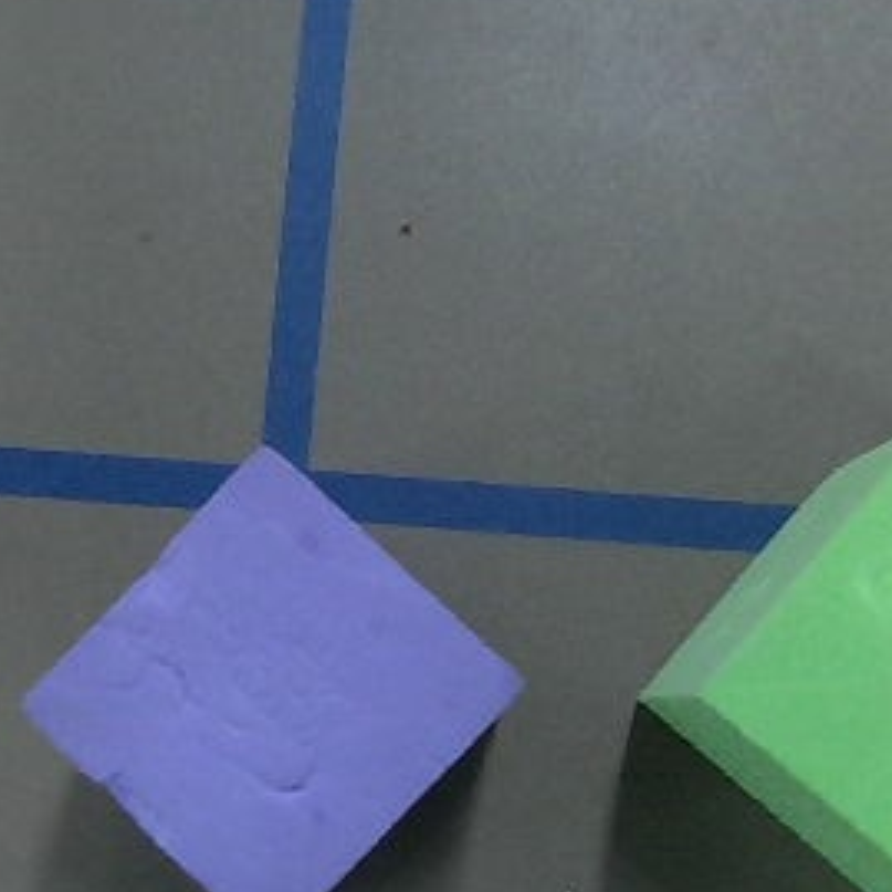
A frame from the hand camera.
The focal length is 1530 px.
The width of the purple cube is 2.2 in.
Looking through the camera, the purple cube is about 9.8 in away.
